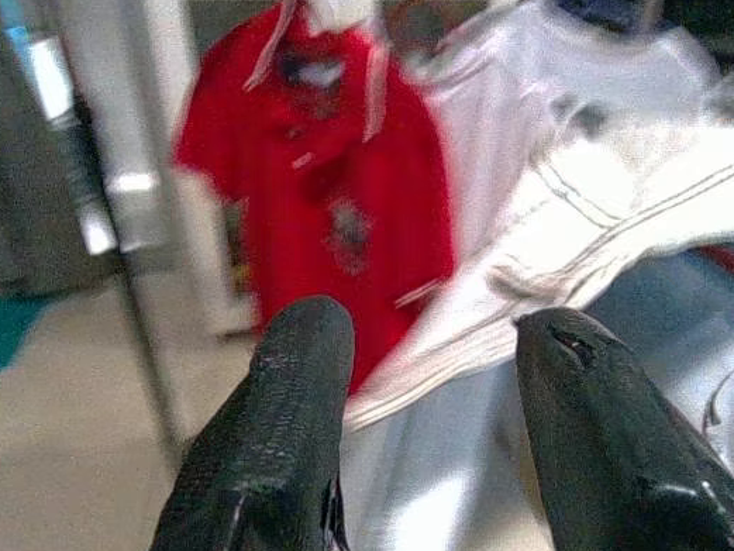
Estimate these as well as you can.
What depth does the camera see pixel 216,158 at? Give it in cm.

Approximately 81.9cm.

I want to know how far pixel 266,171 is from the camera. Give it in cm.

Approximately 79.3cm.

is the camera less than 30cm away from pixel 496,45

No.

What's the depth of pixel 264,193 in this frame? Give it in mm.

Approximately 812mm.

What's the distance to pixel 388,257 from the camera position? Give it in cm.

Approximately 73.7cm.

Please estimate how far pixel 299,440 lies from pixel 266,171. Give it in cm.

Approximately 76.0cm.

